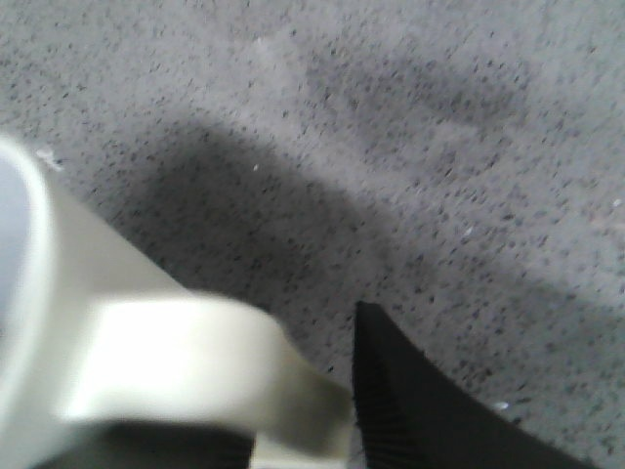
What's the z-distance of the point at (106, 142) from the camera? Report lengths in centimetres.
21.9 cm
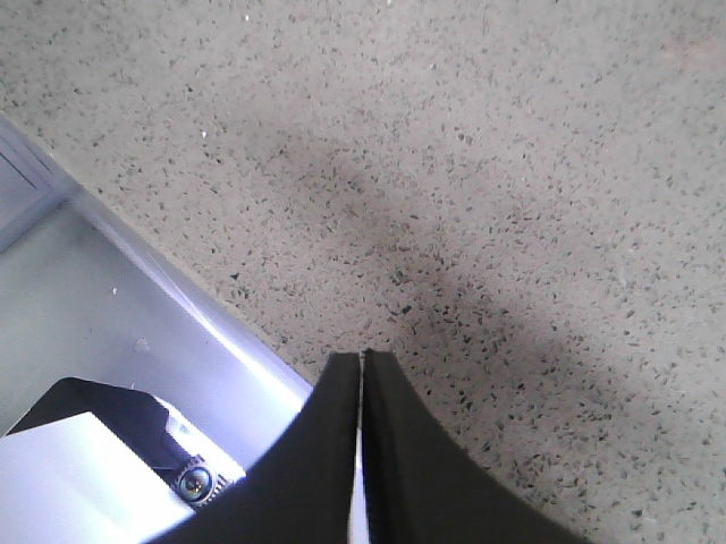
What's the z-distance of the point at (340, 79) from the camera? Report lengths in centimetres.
25.2 cm
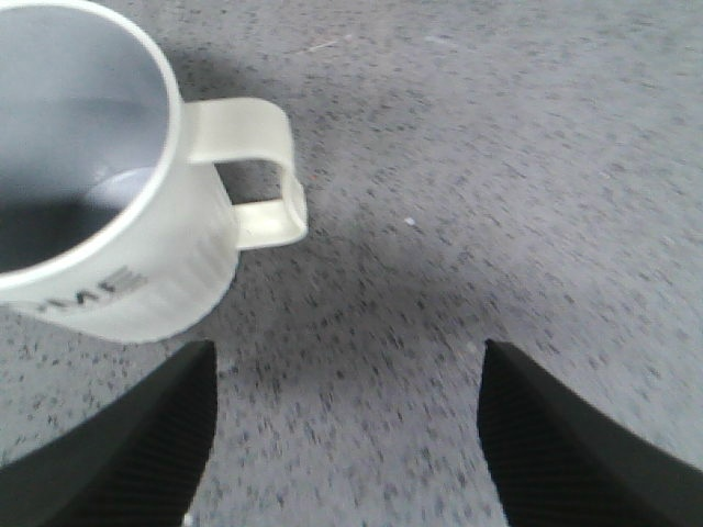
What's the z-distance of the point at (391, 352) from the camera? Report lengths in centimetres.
21.3 cm
